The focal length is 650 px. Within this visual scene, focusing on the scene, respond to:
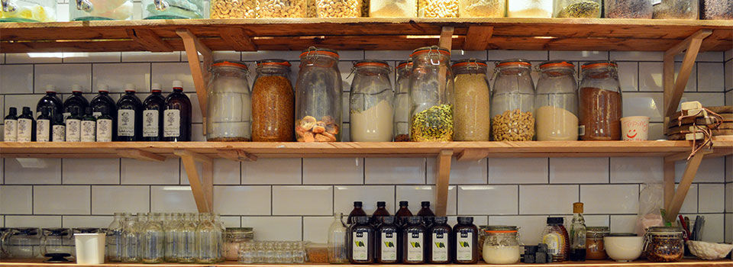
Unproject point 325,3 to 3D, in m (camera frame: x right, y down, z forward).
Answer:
(-0.13, -0.40, 2.03)

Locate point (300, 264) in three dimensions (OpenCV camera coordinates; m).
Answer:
(-0.21, 0.41, 2.06)

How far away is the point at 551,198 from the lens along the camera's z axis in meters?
2.30

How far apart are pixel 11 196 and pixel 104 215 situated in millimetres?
353

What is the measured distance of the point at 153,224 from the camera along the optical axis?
209 centimetres

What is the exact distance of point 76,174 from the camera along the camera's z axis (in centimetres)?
235

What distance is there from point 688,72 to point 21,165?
7.62 ft

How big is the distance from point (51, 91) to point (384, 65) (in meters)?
1.15

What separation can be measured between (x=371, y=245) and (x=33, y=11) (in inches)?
52.0

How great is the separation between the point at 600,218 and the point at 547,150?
16.8 inches

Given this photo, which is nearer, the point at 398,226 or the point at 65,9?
the point at 398,226

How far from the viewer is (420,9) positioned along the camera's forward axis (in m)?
2.07

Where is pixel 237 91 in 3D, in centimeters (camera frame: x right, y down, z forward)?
(-42, -14, 214)

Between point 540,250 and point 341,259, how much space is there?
2.05 ft

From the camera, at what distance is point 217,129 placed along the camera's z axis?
209 centimetres

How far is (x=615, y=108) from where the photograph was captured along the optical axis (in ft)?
6.86

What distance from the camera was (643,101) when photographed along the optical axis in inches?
90.7

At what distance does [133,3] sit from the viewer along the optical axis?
2.32 m

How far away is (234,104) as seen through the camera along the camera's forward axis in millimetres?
2119
